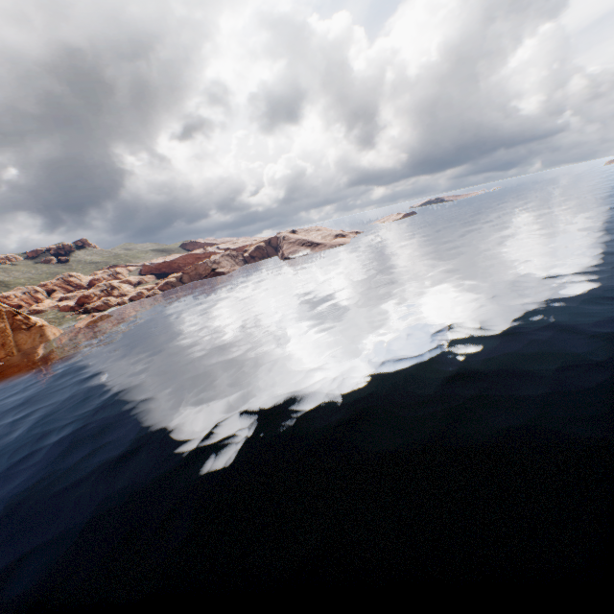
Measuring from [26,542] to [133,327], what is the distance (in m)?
60.2

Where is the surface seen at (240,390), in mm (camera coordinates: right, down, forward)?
(-7086, 8921, 32625)

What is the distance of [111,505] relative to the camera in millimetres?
21562

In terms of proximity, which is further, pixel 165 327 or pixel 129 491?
pixel 165 327

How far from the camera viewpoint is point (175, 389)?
36875 millimetres

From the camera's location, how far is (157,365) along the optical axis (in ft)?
151

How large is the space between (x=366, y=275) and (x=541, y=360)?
4525 centimetres

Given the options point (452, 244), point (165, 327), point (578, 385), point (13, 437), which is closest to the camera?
point (578, 385)

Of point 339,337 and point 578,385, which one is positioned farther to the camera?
point 339,337

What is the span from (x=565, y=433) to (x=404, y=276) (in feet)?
146

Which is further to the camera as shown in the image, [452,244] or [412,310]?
[452,244]

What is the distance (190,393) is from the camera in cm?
3469

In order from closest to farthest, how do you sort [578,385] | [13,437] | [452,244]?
[578,385] < [13,437] < [452,244]

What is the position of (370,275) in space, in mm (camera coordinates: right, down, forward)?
(14105, -6894, 67875)

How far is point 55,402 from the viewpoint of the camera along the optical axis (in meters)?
41.7

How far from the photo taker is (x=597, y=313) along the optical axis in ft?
101

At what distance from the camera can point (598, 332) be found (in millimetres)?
27469

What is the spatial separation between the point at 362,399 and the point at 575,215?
87.6 metres

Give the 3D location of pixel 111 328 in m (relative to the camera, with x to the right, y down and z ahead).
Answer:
(-50.76, 5.61, 79.81)

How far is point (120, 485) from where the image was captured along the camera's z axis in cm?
2320

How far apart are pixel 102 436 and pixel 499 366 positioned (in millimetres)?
37887

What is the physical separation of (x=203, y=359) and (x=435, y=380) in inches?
1228

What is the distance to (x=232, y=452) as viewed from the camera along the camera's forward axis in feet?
78.2
